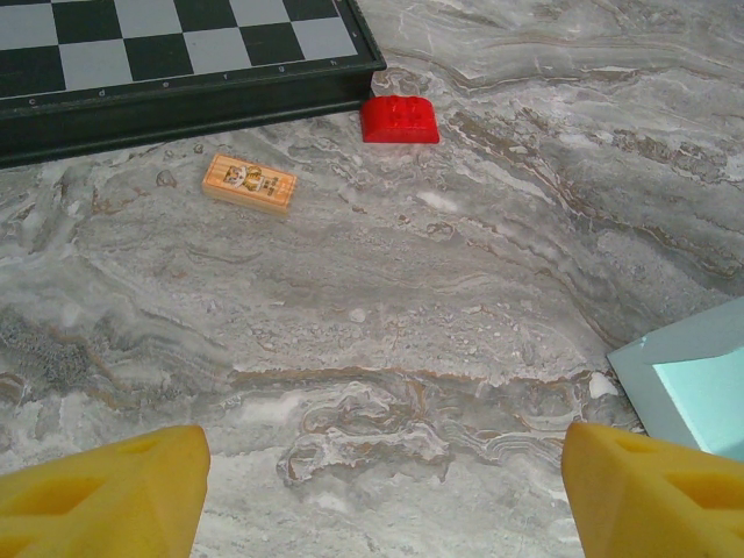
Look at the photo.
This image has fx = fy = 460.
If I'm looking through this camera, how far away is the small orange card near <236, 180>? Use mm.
318 mm from the camera.
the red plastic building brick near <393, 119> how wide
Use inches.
I'd estimate 1.4 in.
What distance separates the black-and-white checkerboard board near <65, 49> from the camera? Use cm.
Roughly 30.3 cm.
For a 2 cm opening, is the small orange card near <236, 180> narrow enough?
Nope.
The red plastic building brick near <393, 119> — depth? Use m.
Approximately 0.359 m.
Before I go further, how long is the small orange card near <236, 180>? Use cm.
That's around 5.9 cm.
